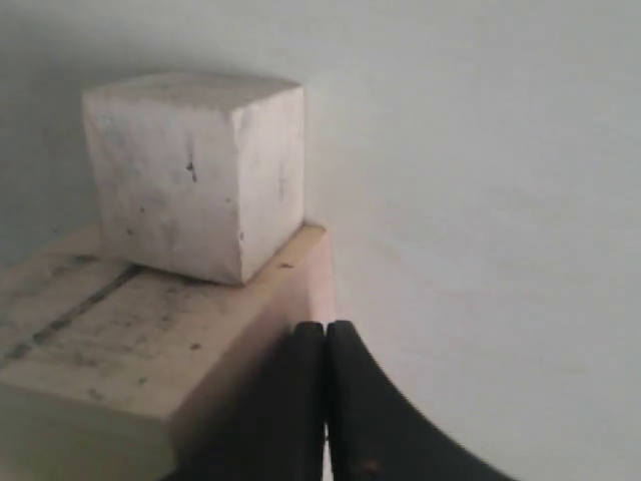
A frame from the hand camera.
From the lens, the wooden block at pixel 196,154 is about 101 mm away.
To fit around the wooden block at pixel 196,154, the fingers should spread 53 mm.
